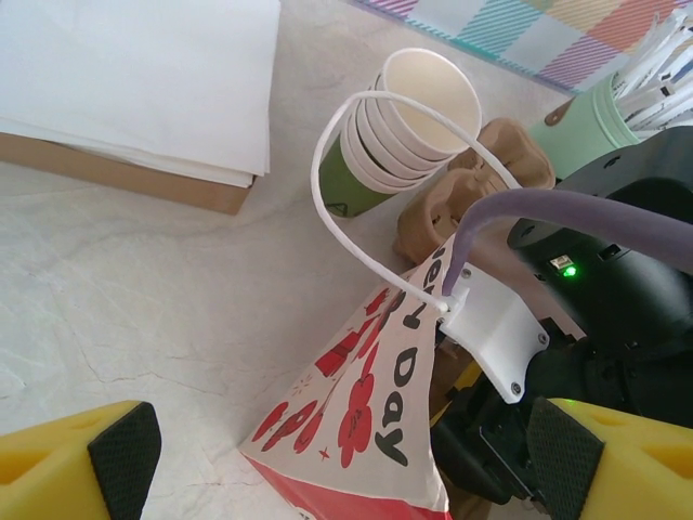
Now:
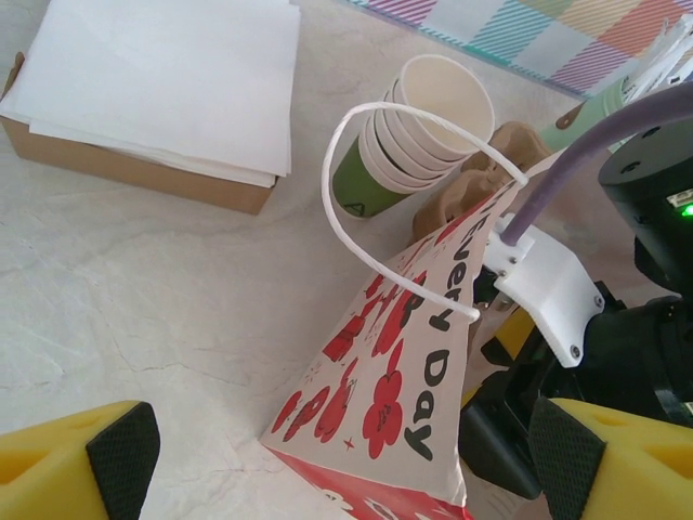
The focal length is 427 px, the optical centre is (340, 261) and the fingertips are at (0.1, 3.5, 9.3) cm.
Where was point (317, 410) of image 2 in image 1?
[301, 422]
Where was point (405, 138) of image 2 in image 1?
[388, 136]
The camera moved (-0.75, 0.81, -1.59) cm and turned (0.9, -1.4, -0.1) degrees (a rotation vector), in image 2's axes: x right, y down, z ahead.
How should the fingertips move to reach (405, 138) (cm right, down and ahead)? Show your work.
Same point in image 1: (388, 136)
Lens distortion: small
With the camera's turn undone = (388, 136) rotated by (-0.9, 1.4, 0.1) degrees = (399, 143)
Disparity in x = 399 - 405 = -6 px, too small to triangulate
Depth ≈ 32.1 cm
Right of the camera = (x - centre x) × depth / focal length = (405 - 340) × 32.1 / 427 = 4.9 cm
Down from the camera = (y - centre y) × depth / focal length = (138 - 261) × 32.1 / 427 = -9.2 cm
Offset = (right, down, depth) - fingertips = (4.9, -9.2, 32.1) - (0.1, 3.5, 9.3) = (4.8, -12.7, 22.8) cm
Between the fingers? no
